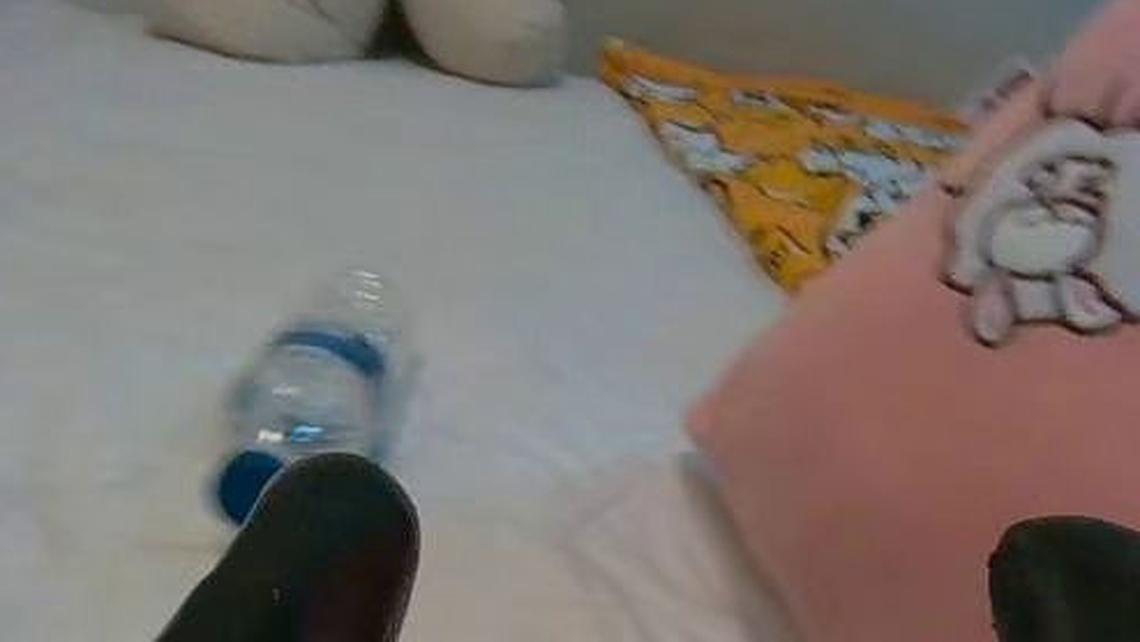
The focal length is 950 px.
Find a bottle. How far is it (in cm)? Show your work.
Location: (328, 382)
Edge pixels: (258, 354), (376, 458)
Size in pixels = sqrt((376 - 258)^2 + (458 - 354)^2) = 157 px
Actual size: about 6.7 cm
Depth = focal length * actual size / size in pixels = 950 * 6.7 / 157 = 40.5 cm
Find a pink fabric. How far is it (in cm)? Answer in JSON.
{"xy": [1108, 329], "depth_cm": 25.6}
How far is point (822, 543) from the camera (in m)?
0.335
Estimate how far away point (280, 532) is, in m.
0.083
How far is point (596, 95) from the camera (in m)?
1.153
